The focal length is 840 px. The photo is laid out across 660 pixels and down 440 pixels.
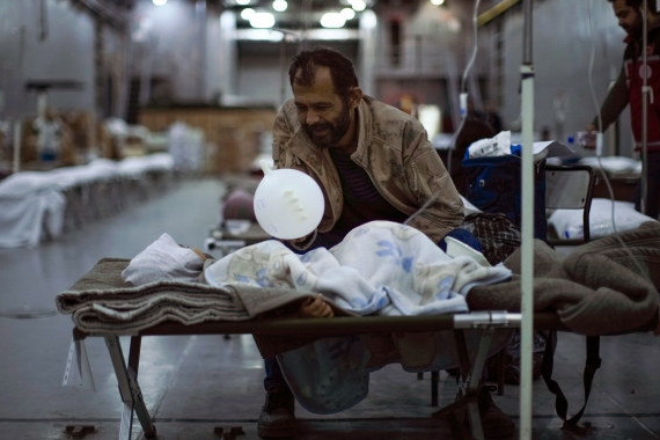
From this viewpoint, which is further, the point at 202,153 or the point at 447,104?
the point at 447,104

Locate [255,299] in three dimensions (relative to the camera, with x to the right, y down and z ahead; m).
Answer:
(-0.17, 0.18, 1.94)

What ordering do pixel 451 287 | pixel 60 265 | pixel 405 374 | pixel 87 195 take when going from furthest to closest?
pixel 87 195 → pixel 60 265 → pixel 405 374 → pixel 451 287

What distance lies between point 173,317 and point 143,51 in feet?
70.1

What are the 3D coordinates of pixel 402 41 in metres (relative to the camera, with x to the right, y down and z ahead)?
(2.22, -5.50, 25.69)

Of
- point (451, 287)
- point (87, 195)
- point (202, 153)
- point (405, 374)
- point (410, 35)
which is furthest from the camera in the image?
point (410, 35)

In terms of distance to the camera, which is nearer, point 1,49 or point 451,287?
point 451,287

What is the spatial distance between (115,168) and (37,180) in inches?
122

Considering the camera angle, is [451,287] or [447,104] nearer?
[451,287]

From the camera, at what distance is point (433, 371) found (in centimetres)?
269

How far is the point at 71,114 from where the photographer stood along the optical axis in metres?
13.0

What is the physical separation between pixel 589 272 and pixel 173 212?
869 cm

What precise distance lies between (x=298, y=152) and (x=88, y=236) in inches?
231

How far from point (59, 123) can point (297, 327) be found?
9.16m

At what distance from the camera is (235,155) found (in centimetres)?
2059

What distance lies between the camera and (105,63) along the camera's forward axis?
839 inches

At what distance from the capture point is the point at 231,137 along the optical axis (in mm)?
20549

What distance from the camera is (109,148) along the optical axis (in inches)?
536

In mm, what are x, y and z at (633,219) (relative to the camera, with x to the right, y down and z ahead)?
(1302, -3, 3616)

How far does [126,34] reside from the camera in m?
21.0

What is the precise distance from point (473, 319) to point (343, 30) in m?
31.6

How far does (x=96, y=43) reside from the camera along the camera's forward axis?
20.1 m

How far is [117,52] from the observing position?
2157 cm
